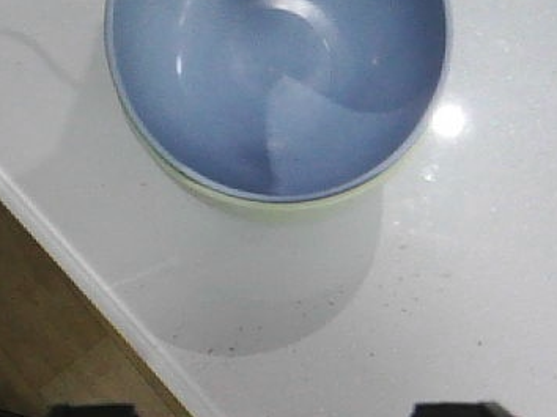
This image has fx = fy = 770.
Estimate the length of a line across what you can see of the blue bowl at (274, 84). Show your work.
Actual span ≈ 13.3 cm
Edge pixels: (107, 48), (444, 48)
Apparent span = 444 - 107 = 337 px
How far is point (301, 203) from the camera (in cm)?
29.9
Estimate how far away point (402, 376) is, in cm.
33.3
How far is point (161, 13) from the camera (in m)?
0.332
